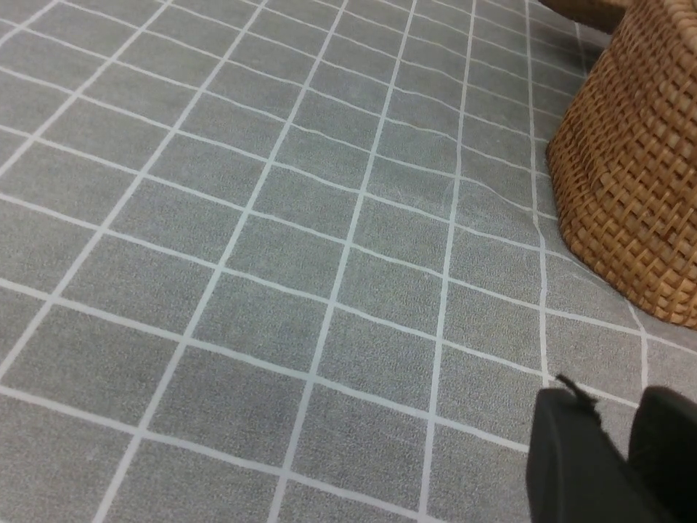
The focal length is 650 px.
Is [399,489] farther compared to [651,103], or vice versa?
[651,103]

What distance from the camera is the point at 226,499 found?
205mm

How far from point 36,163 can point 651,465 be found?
26.5 centimetres

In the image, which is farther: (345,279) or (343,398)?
(345,279)

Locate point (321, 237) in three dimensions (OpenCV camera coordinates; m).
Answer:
(-0.013, -0.011, 0.306)

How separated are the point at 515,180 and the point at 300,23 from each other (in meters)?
0.19

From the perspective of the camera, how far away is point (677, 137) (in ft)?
0.98

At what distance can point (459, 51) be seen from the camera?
1.672 feet

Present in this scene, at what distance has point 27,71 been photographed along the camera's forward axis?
32.6 centimetres

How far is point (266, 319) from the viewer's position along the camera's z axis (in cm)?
26.2

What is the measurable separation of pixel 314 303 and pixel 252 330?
0.03 m

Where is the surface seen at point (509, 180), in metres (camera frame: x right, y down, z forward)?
(0.097, -0.049, 0.394)

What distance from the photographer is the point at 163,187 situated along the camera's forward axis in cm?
29.8

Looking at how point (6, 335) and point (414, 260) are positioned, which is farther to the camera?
point (414, 260)

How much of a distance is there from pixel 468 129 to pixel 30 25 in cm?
26.0

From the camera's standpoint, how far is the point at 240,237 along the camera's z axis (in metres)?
0.29

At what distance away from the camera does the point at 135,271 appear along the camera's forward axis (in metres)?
0.26

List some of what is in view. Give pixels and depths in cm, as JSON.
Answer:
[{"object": "basket", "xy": [683, 182], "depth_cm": 30.1}]
